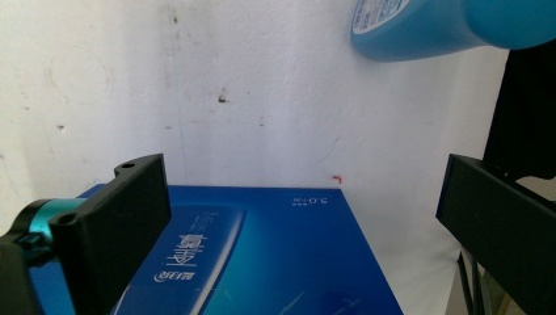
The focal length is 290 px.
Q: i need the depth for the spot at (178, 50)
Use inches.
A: 9.7 in
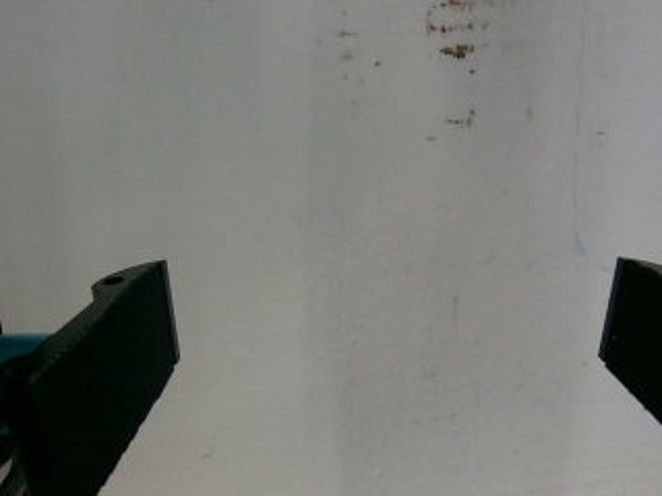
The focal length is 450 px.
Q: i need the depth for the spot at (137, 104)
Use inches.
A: 8.7 in
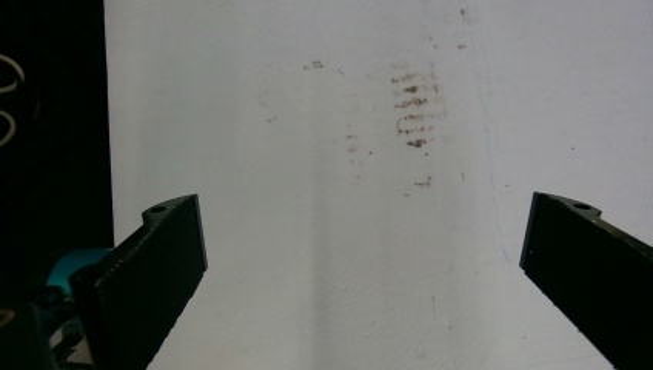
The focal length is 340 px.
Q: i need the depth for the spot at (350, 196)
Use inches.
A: 10.5 in
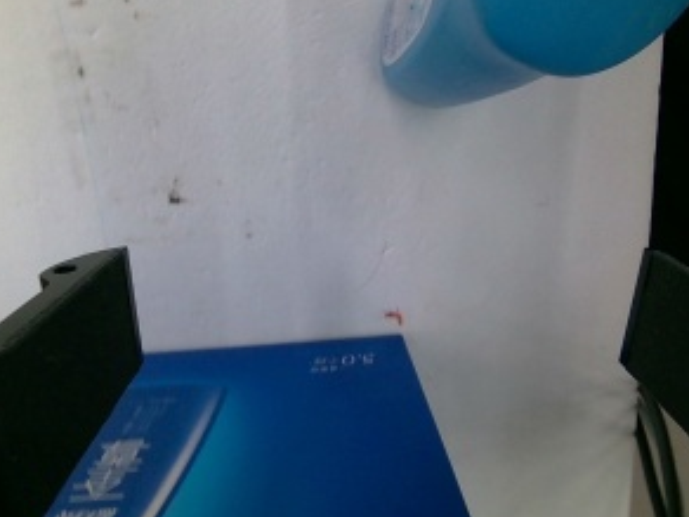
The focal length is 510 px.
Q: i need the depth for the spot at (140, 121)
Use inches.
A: 10.1 in
